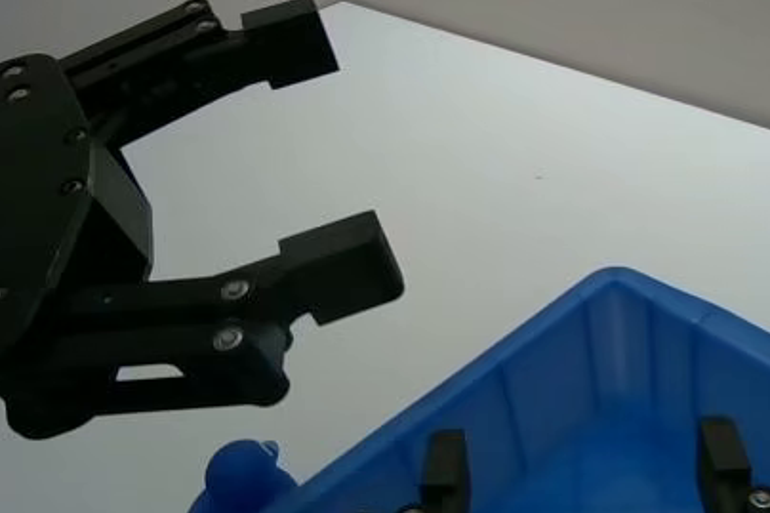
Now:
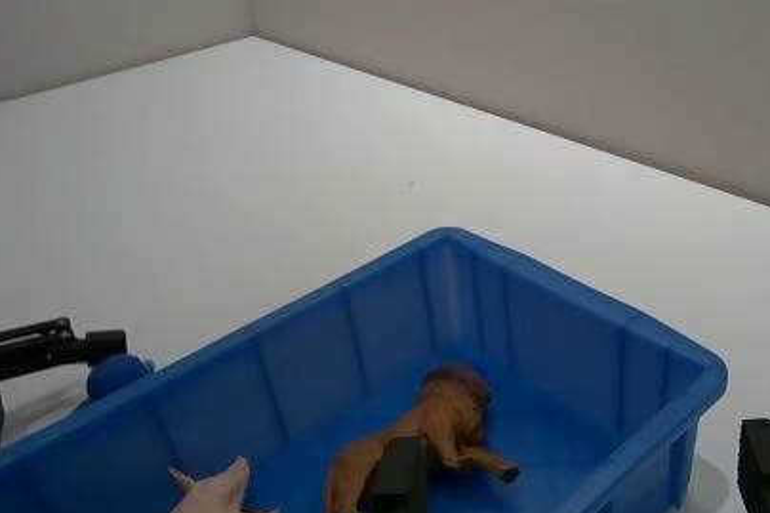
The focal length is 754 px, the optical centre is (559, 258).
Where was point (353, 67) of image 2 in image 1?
[455, 32]
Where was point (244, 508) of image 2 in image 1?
out of view
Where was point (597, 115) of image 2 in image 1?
[749, 82]
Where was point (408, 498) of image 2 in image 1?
on the gripper
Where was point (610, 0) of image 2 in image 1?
out of view
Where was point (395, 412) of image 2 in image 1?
[561, 498]
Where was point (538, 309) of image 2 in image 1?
[742, 380]
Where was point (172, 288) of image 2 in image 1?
hidden
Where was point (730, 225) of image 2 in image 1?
out of view
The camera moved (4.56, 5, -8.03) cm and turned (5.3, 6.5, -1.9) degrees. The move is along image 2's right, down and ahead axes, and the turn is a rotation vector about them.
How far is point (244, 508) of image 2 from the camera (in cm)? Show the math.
Same point in image 1: out of view, so can't triangulate
Depth: about 33.3 cm
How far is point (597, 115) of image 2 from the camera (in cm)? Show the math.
Same point in image 1: (749, 82)
Lens distortion: small
Without the rotation = (749, 82) rotated by (-5.3, -6.5, 1.9) degrees = (662, 162)
Disparity in x = 662 - 597 = 65 px
Pixels from centre = 662 - 559 = 103 px
Depth = (focal length * move right - pixels from centre * move ahead) / disparity = (754 * 4.56 - 103 * (-8.03)) / 65 = (3438.24 - (-827.09)) / 65 = 4265.33 / 65 = 65.6 cm
